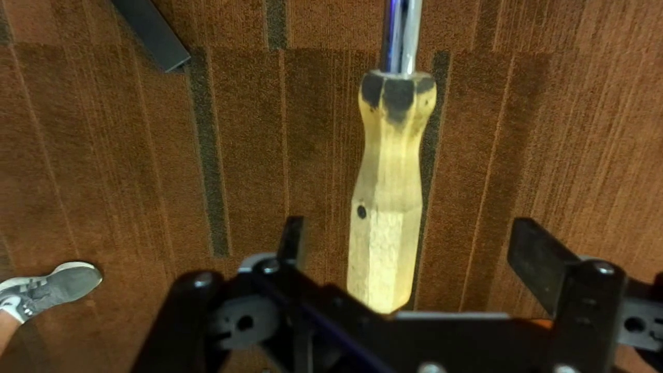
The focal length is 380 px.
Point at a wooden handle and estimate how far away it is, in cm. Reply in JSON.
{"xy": [397, 97], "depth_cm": 14.7}
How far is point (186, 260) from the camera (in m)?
1.17
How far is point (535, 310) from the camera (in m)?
1.45
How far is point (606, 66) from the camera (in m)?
1.05
